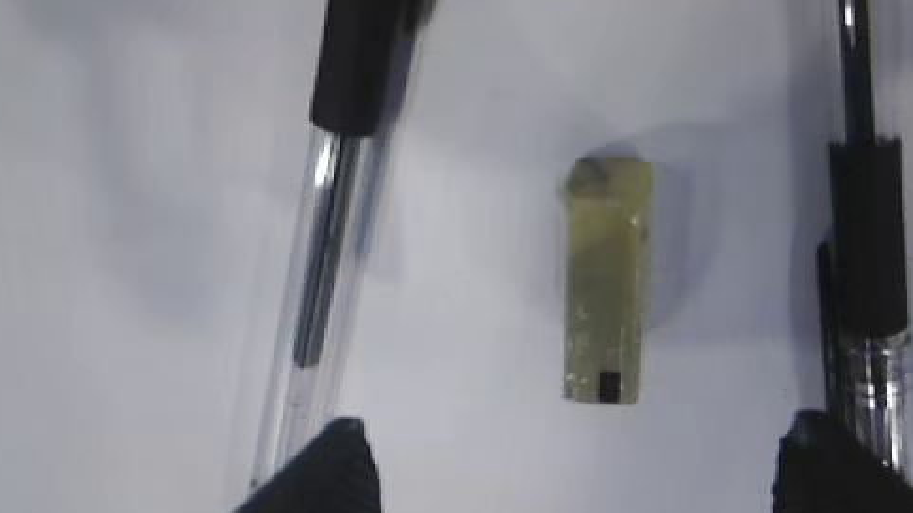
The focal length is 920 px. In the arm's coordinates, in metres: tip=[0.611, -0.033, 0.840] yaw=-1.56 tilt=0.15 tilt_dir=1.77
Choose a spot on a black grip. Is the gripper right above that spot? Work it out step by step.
Black grip: pixel (866, 170)
Spot straight below the gripper: (583, 375)
Gap right in the picture ≈ 0.039 m
Gap up in the picture ≈ 0.028 m
Picture right, in the arm's axes = (cos(yaw), sin(yaw)) = (cos(-1.56), sin(-1.56)) = (0.011, -1.000)
Picture up, in the arm's axes = (-sin(yaw), cos(yaw)) = (1.000, 0.011)
Move = gap right × picture right + gap up × picture up = 0.039 × (0.011, -1.000) + 0.028 × (1.000, 0.011) = (0.028, -0.039) m
New position = tip + move = (0.611, -0.033) + (0.028, -0.039) = (0.639, -0.072) m
Distance to move = √(0.028² + (-0.039)²) = 0.048 m
Lined up (within 0.02 m)? 0.048 ≥ 0.02, so no
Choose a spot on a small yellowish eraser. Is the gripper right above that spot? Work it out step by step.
Small yellowish eraser: pixel (606, 187)
Spot straight below the gripper: (583, 375)
Gap right in the picture ≈ 0.002 m
Gap up in the picture ≈ 0.026 m
Picture right, in the arm's axes = (cos(yaw), sin(yaw)) = (cos(-1.56), sin(-1.56)) = (0.011, -1.000)
Picture up, in the arm's axes = (-sin(yaw), cos(yaw)) = (1.000, 0.011)
Move = gap right × picture right + gap up × picture up = 0.002 × (0.011, -1.000) + 0.026 × (1.000, 0.011) = (0.026, -0.002) m
New position = tip + move = (0.611, -0.033) + (0.026, -0.002) = (0.637, -0.035) m
Distance to move = √(0.026² + (-0.002)²) = 0.026 m
Lined up (within 0.02 m)? 0.026 ≥ 0.02, so no
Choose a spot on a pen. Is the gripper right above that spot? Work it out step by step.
Pen: pixel (863, 263)
Spot straight below the gripper: (583, 375)
Gap right in the picture ≈ 0.040 m
Gap up in the picture ≈ 0.014 m
Picture right, in the arm's axes = (cos(yaw), sin(yaw)) = (cos(-1.56), sin(-1.56)) = (0.011, -1.000)
Picture up, in the arm's axes = (-sin(yaw), cos(yaw)) = (1.000, 0.011)
Move = gap right × picture right + gap up × picture up = 0.040 × (0.011, -1.000) + 0.014 × (1.000, 0.011) = (0.014, -0.040) m
New position = tip + move = (0.611, -0.033) + (0.014, -0.040) = (0.625, -0.073) m
Distance to move = √(0.014² + (-0.040)²) = 0.042 m
Lined up (within 0.02 m)? 0.042 ≥ 0.02, so no
